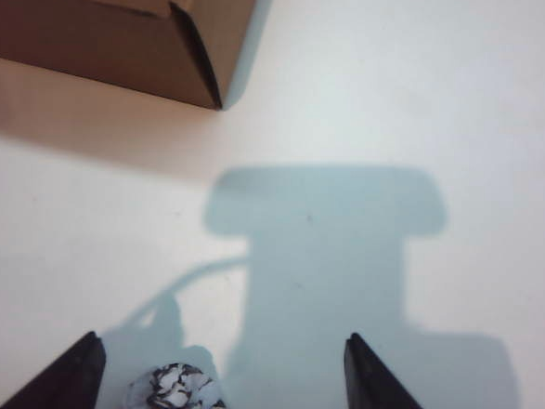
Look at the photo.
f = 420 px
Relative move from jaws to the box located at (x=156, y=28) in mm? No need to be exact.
left 20mm, up 60mm, forward 48mm
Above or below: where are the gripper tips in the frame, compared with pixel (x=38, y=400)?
above
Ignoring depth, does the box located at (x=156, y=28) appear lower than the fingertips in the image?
no
